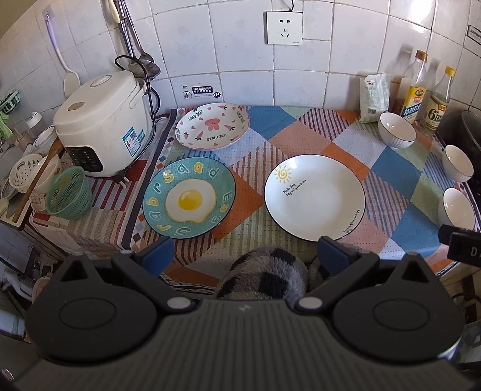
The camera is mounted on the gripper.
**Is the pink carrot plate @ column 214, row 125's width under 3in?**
nope

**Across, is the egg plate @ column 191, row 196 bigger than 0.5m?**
nope

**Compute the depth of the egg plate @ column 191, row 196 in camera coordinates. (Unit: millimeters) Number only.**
473

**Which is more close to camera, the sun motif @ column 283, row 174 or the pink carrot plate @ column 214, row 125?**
sun motif

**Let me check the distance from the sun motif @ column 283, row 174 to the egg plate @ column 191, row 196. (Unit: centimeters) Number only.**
20.1

